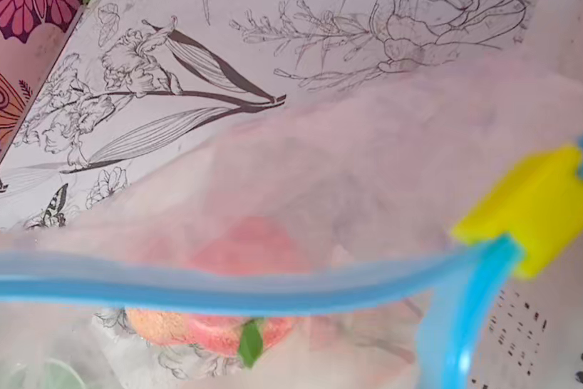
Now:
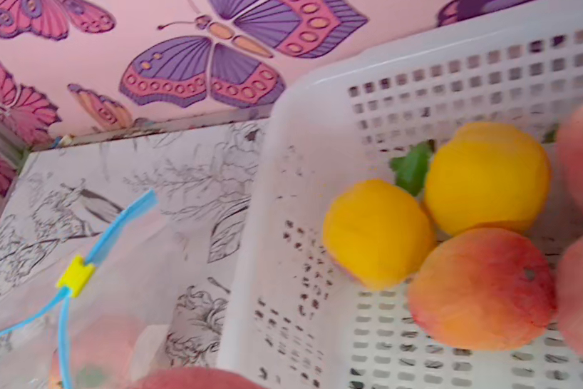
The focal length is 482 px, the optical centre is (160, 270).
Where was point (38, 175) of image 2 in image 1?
[112, 5]
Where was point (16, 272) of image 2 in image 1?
[75, 127]
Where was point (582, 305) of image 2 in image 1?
out of view
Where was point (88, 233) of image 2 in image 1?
[175, 89]
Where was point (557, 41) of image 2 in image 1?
out of view
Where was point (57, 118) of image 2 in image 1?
out of view
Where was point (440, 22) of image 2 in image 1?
out of view
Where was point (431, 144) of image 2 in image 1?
out of view
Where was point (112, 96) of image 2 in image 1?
out of view
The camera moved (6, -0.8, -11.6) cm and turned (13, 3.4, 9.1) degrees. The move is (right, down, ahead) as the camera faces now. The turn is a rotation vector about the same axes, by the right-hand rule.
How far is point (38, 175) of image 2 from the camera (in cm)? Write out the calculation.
Match in image 1: (112, 5)
Lens distortion: small, but non-square pixels can throw off triangulation
Estimated depth ≈ 74.0 cm
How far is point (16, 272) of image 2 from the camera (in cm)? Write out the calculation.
Match in image 1: (75, 127)
Lens distortion: small, but non-square pixels can throw off triangulation
Estimated depth ≈ 66.3 cm
